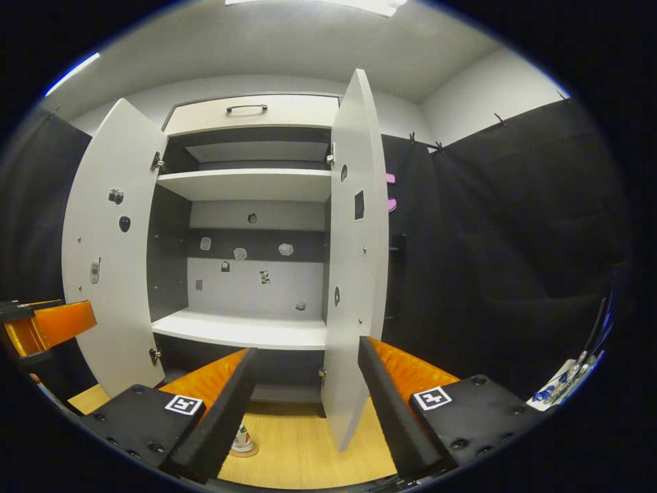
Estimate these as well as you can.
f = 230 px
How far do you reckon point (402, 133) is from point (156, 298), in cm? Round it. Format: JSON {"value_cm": 221}
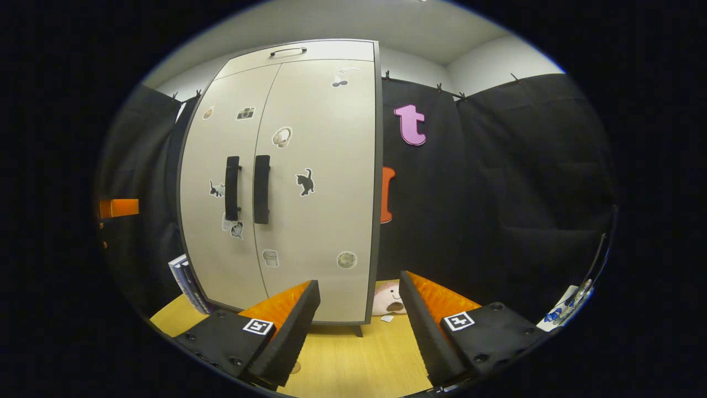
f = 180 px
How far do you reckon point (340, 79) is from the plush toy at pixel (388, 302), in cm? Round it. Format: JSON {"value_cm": 82}
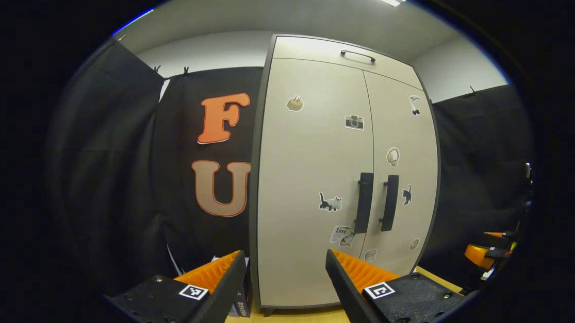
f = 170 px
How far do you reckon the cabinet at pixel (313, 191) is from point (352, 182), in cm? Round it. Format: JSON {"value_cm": 9}
